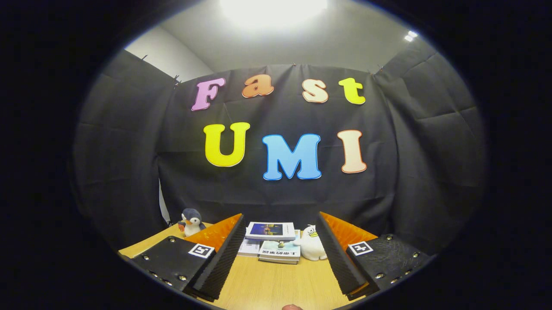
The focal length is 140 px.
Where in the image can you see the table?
(276, 284)

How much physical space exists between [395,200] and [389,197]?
0.193 feet

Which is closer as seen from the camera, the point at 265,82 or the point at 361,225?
the point at 361,225

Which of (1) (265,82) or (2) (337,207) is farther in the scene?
(1) (265,82)

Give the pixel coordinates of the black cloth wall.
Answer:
(129, 172)

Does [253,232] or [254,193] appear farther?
[254,193]

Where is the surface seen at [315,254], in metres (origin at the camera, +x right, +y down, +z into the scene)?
(0.147, 0.446, 0.447)

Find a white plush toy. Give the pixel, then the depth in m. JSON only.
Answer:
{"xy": [311, 245], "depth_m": 0.471}

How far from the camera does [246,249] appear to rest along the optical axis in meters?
0.526

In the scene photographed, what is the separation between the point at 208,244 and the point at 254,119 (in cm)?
94.3

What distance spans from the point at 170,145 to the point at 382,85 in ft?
6.048

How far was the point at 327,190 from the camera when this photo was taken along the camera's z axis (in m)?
0.851

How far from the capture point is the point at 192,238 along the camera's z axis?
7.8 cm

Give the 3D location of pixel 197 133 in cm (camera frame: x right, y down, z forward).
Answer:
(-62.0, -23.4, 91.9)

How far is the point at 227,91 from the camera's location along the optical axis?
940mm

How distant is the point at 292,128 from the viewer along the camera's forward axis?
2.968 ft

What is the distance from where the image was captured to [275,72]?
941 millimetres

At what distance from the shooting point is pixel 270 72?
37.11 inches

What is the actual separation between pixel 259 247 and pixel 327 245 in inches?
24.75

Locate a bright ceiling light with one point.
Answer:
(271,10)

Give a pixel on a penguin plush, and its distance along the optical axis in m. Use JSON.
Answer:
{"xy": [190, 221], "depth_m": 0.515}

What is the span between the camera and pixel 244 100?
3.063 feet
